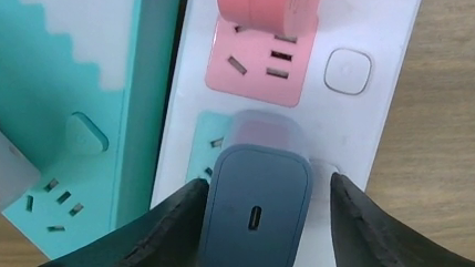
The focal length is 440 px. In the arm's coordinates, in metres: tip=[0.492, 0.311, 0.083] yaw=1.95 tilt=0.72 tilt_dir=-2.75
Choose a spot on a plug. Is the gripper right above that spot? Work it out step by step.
Plug: pixel (261, 182)
Going straight down, the gripper lands at: (269, 187)
Gap right in the image: about 0.000 m
Gap up in the image: about 0.010 m
Image right, in the arm's axes = (cos(yaw), sin(yaw)) = (cos(1.95), sin(1.95)) = (-0.370, 0.929)
Image up, in the arm's axes = (-sin(yaw), cos(yaw)) = (-0.929, -0.370)
Move = gap right * image right + gap up * image up = 0.000 * (-0.370, 0.929) + 0.010 * (-0.929, -0.370) = (-0.009, -0.004) m
Goal = tip + move = (0.492, 0.311) + (-0.009, -0.004) = (0.483, 0.307) m
Distance to move = sqrt((-0.009)^2 + (-0.004)^2) = 0.010 m
Lined up (within 0.02 m)? 0.010 < 0.02, so yes
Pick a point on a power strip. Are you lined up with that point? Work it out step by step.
Power strip: pixel (338, 94)
Going straight down, the gripper lands at: (269, 187)
Gap right in the image: about 0.024 m
Gap up in the image: about 0.030 m
Image right, in the arm's axes = (cos(yaw), sin(yaw)) = (cos(1.95), sin(1.95)) = (-0.370, 0.929)
Image up, in the arm's axes = (-sin(yaw), cos(yaw)) = (-0.929, -0.370)
Move = gap right * image right + gap up * image up = 0.024 * (-0.370, 0.929) + 0.030 * (-0.929, -0.370) = (-0.037, 0.011) m
Goal = tip + move = (0.492, 0.311) + (-0.037, 0.011) = (0.455, 0.322) m
Distance to move = sqrt((-0.037)^2 + 0.011^2) = 0.039 m
Lined up (within 0.02 m)? 0.039 >= 0.02, so no
